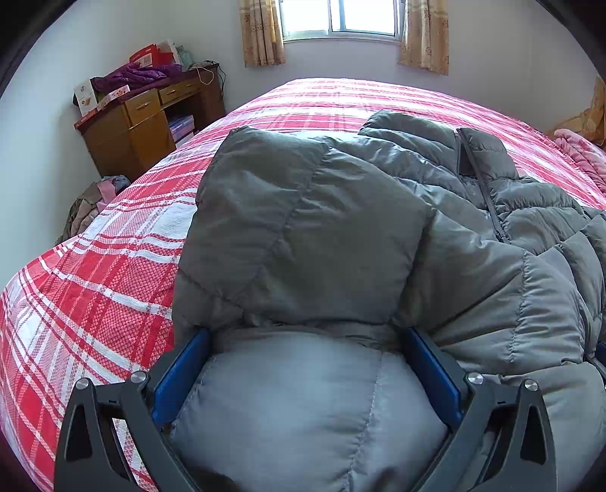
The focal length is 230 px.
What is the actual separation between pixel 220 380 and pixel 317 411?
0.126ft

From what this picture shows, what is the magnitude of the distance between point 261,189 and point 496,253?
12.3cm

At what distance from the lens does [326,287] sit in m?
0.09

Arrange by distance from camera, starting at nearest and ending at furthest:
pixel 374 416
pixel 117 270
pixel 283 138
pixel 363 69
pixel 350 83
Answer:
pixel 374 416, pixel 283 138, pixel 117 270, pixel 350 83, pixel 363 69

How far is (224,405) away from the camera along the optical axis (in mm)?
66

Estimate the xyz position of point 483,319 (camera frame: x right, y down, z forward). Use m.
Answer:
(0.082, 0.027, 0.082)

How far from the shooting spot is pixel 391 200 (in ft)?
0.33

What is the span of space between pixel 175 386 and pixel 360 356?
0.236ft

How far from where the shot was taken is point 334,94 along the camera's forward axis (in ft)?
1.72

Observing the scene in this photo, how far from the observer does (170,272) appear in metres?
0.14

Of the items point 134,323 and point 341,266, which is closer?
point 341,266

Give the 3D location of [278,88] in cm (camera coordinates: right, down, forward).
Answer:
(-9.8, -65.0, 69.9)

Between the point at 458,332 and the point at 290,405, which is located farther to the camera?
the point at 458,332

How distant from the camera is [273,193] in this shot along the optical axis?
0.10 metres

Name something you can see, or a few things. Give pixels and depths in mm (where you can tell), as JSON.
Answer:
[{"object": "bed", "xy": [136, 252], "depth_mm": 159}, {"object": "grey puffer jacket", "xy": [341, 226], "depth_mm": 96}, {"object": "curtained window", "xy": [341, 19]}, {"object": "wooden desk", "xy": [151, 121], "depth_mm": 963}]

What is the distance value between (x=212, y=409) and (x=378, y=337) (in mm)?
74

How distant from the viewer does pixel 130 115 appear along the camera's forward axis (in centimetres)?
79.9

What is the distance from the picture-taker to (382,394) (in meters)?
0.07
